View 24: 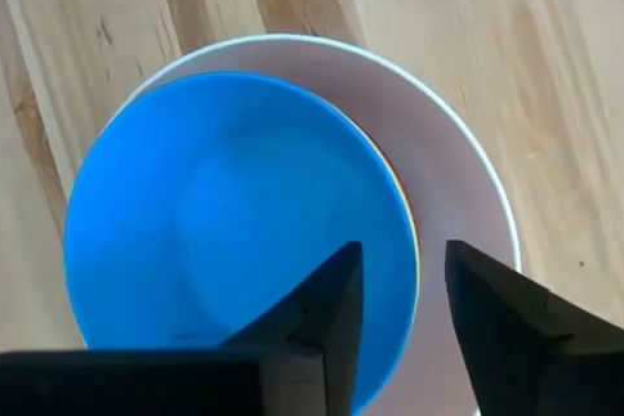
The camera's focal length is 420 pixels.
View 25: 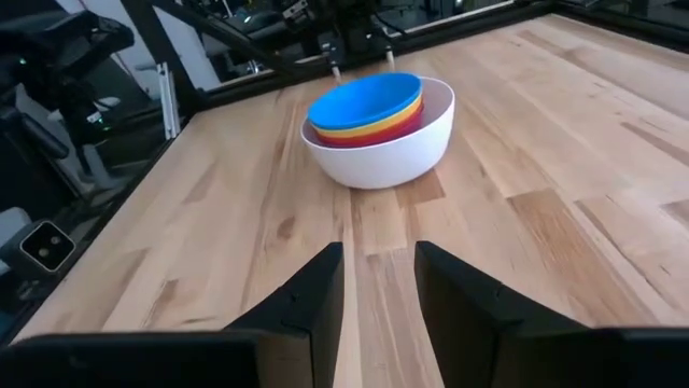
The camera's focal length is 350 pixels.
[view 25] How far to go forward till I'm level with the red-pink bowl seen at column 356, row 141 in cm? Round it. ~23 centimeters.
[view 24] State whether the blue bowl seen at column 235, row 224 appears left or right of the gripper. Left.
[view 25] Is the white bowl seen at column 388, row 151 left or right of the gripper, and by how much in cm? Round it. Right by 2 centimeters.
